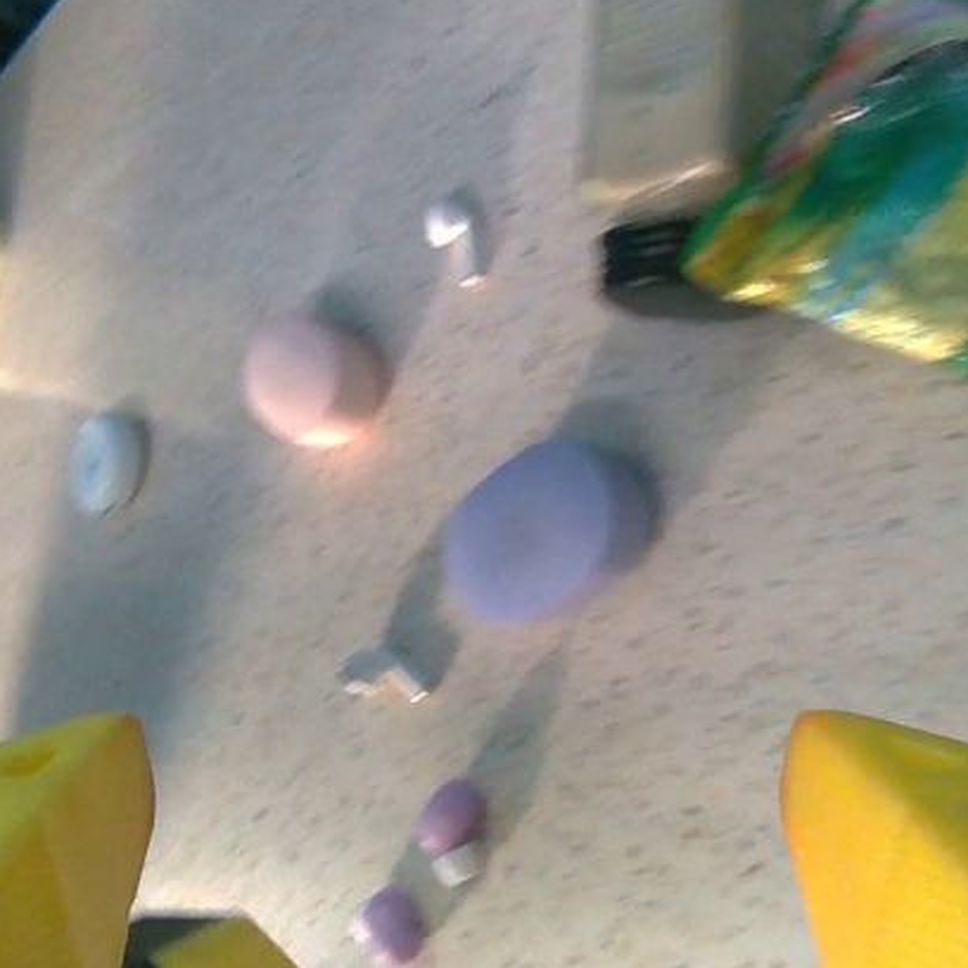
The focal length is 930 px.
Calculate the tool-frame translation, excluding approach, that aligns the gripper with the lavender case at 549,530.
Right 0.9 inches, down 2.3 inches
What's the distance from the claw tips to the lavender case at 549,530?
5.7 inches
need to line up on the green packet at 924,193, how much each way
Right 3.5 inches, up 1.3 inches
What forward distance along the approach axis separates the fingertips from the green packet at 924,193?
4.3 inches
